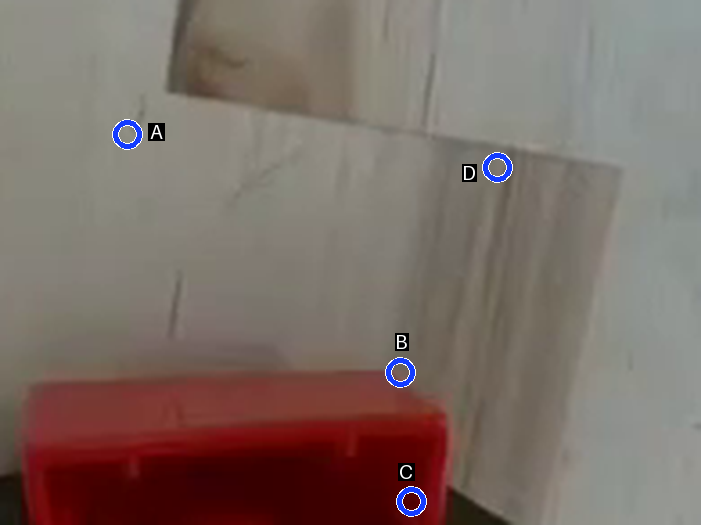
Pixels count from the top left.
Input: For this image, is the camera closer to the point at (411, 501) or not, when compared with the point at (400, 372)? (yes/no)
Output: yes
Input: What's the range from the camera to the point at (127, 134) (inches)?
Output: 4.2 in
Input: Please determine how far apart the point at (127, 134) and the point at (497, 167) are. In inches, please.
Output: 1.4 in
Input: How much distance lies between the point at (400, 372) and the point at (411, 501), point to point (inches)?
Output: 1.1 in
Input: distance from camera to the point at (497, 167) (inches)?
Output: 4.6 in
